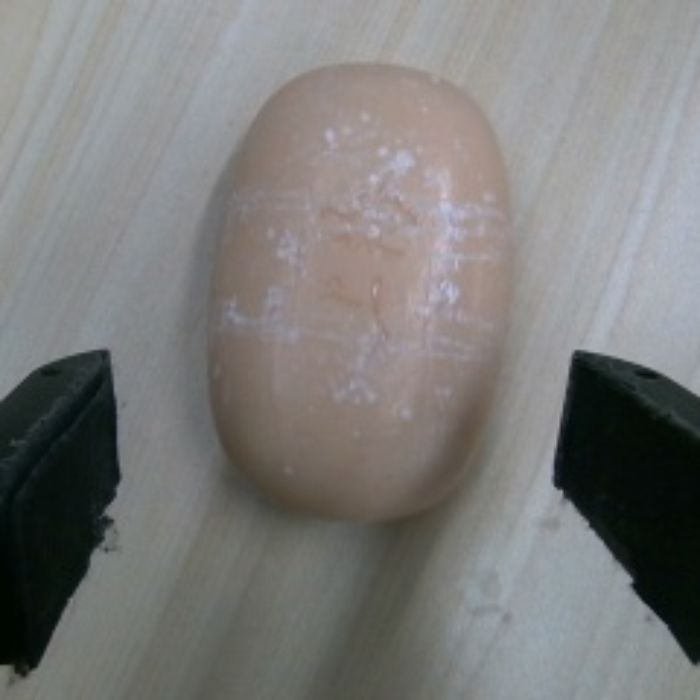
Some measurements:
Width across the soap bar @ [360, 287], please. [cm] I'd say 5.5cm.
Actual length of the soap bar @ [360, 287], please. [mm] My estimate is 89mm.
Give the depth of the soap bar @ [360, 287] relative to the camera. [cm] Maybe 11.5cm.
